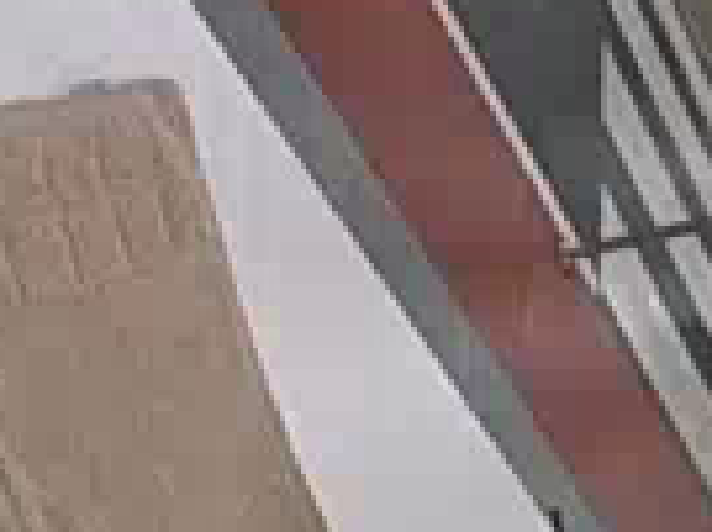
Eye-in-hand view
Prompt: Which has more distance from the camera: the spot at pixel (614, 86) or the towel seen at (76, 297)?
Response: the spot at pixel (614, 86)

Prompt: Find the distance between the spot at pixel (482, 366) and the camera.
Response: ~312 centimeters

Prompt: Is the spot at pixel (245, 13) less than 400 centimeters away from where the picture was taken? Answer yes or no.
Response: yes

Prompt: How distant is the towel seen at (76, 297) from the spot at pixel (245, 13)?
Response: ~210 centimeters

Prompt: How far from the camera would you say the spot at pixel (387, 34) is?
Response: ~306 centimeters

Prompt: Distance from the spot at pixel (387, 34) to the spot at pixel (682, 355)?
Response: ~239 centimeters

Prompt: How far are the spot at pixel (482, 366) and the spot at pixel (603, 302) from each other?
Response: ~116 centimeters

